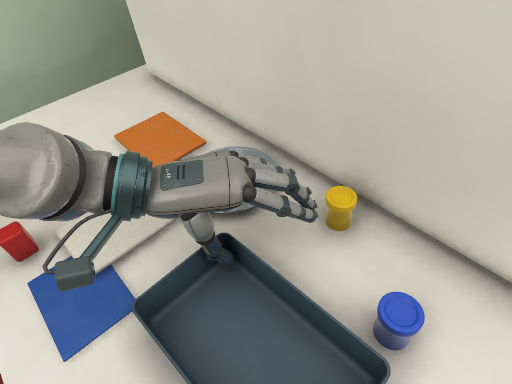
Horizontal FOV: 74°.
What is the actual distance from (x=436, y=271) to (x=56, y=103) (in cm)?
80.2

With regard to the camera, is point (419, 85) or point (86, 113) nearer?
point (419, 85)

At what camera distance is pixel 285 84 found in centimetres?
46.4

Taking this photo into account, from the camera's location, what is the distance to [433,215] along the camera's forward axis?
15.48 inches

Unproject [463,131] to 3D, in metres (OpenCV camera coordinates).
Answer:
(0.193, -0.056, 0.315)

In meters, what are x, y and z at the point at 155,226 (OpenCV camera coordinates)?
(-0.138, 0.047, 0.465)

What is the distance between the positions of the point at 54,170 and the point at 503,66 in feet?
1.178

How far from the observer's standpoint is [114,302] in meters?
0.396

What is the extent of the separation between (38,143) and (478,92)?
365 millimetres

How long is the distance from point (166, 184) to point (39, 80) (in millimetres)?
800

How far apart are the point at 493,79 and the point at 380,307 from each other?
0.713 feet

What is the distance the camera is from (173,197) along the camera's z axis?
0.996ft

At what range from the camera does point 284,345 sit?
34.6 cm

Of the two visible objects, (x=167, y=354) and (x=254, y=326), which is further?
(x=254, y=326)

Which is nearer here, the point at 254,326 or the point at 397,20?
the point at 397,20

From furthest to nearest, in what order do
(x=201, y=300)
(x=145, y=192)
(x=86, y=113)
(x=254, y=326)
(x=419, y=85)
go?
1. (x=86, y=113)
2. (x=201, y=300)
3. (x=254, y=326)
4. (x=419, y=85)
5. (x=145, y=192)

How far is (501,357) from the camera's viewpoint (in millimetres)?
325

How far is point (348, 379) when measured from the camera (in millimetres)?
320

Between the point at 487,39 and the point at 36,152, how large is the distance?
0.363 meters

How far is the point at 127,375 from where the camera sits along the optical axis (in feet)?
1.120

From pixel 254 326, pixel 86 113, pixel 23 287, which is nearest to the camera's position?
pixel 254 326

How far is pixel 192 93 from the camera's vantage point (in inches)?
27.14

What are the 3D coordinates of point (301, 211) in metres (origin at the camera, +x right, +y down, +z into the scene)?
(0.046, 0.020, 0.343)
